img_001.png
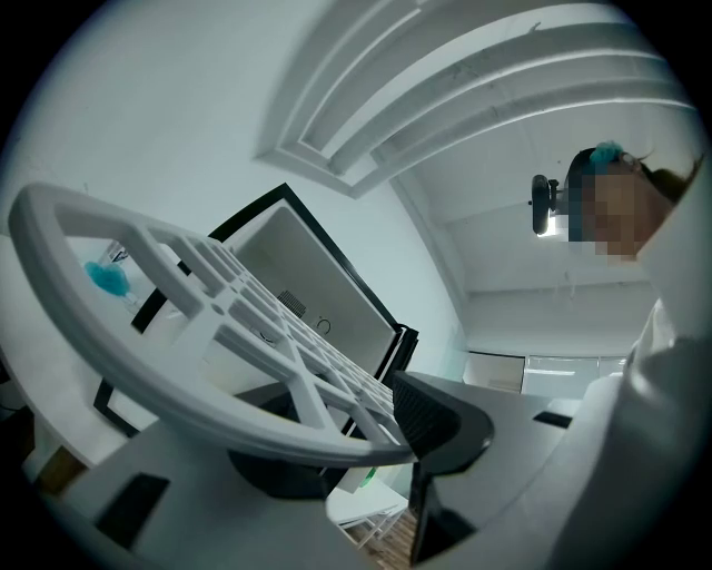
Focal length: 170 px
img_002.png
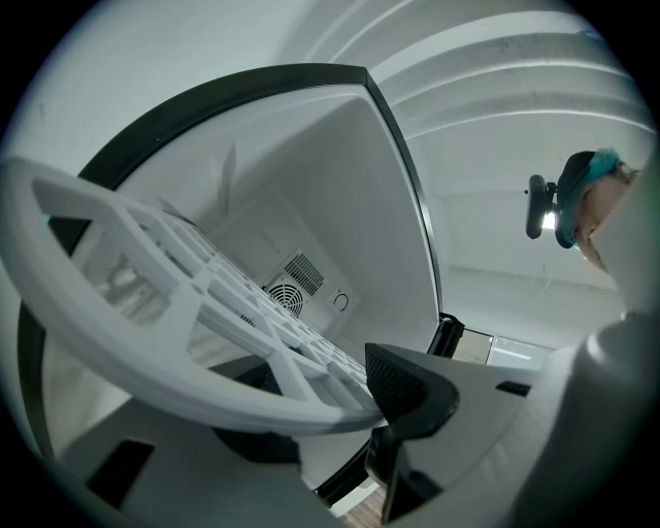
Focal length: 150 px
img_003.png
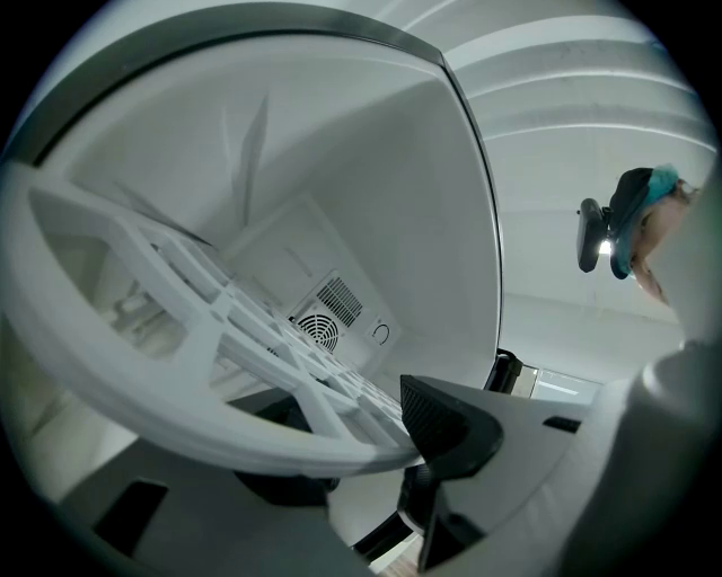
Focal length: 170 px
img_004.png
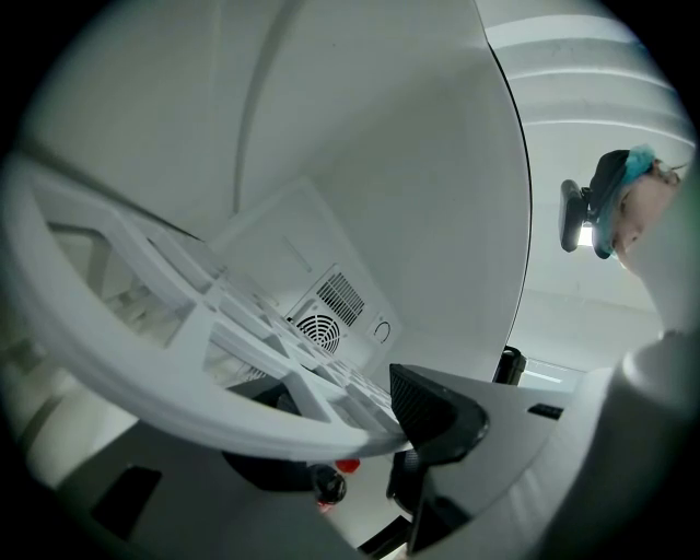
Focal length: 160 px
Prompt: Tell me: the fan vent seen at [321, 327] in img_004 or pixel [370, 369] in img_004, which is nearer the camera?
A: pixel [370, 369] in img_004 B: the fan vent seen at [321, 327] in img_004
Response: B: the fan vent seen at [321, 327] in img_004

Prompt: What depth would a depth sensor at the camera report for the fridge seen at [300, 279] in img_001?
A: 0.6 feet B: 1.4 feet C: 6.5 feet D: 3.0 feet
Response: B: 1.4 feet

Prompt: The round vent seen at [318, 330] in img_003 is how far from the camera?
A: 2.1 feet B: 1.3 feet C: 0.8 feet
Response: C: 0.8 feet

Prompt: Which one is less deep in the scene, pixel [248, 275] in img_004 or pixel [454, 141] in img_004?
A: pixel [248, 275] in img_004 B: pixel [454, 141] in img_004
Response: B: pixel [454, 141] in img_004

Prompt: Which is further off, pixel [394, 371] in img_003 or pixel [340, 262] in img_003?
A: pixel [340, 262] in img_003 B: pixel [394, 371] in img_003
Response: B: pixel [394, 371] in img_003

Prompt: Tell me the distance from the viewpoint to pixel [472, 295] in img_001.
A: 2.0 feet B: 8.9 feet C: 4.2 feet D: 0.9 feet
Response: B: 8.9 feet

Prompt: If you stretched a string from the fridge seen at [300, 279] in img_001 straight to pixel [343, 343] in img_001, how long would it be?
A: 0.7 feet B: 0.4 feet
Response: A: 0.7 feet

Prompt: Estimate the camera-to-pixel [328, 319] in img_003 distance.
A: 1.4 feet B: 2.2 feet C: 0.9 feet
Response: C: 0.9 feet

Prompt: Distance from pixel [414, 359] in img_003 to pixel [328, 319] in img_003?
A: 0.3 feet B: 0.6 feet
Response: B: 0.6 feet

